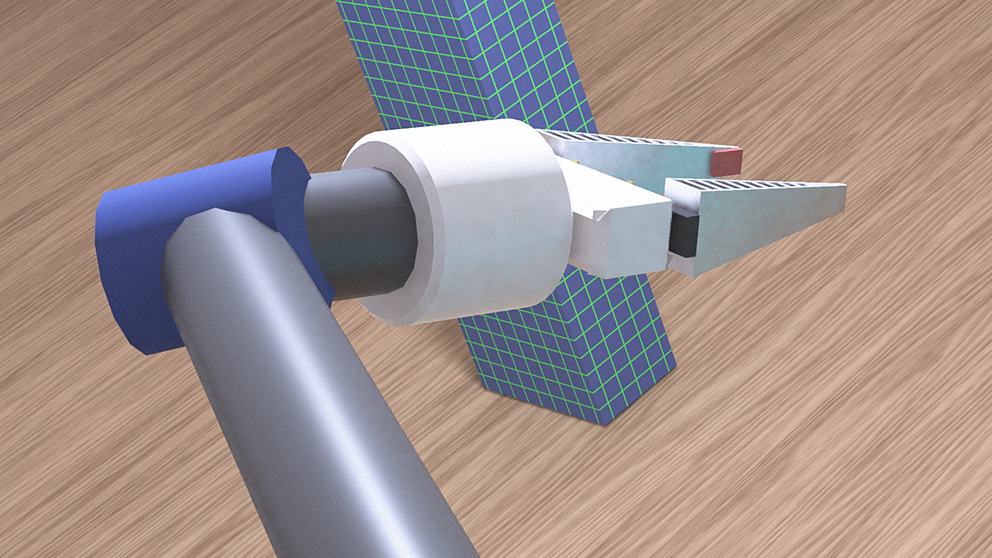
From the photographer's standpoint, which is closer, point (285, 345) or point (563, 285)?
point (285, 345)

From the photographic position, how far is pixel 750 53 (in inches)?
123.24

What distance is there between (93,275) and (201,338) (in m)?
2.42

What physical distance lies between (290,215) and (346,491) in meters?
0.24

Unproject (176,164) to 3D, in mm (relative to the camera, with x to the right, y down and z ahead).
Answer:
(-422, -151, 3393)

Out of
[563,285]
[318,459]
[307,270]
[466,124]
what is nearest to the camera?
[318,459]

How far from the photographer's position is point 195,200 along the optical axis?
0.88m

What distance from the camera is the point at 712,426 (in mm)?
2460

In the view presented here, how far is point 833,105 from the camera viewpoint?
115.92 inches

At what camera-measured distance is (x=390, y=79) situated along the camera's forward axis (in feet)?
8.02

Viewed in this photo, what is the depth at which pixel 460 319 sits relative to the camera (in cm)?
260.2

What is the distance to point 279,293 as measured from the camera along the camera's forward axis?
795 millimetres

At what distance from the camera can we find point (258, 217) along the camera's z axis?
870 mm

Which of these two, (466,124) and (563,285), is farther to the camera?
(563,285)

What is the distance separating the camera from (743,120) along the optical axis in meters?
2.98

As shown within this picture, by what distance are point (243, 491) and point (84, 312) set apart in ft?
1.83

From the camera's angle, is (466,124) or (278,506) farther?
(466,124)

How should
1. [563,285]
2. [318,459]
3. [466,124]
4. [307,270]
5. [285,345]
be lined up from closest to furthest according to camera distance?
[318,459] < [285,345] < [307,270] < [466,124] < [563,285]

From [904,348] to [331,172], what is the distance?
5.274ft

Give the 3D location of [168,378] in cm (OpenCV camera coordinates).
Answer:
(-36.9, 11.2, 289.2)

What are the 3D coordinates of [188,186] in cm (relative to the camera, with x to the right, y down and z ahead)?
(-10.6, -3.2, 88.6)

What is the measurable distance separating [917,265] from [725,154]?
1.55 metres

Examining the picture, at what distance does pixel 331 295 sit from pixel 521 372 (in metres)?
1.67
